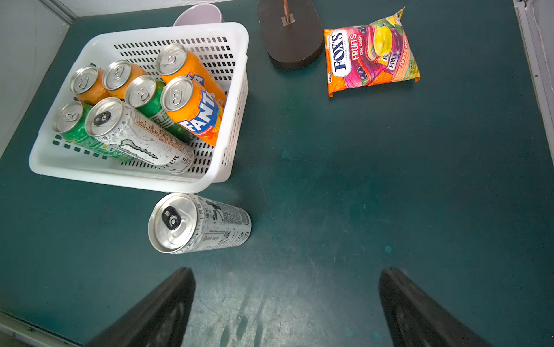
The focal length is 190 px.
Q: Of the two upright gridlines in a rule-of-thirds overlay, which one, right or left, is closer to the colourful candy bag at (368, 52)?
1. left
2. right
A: 2. right
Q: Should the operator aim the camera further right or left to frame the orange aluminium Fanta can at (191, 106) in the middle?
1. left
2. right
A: 1. left
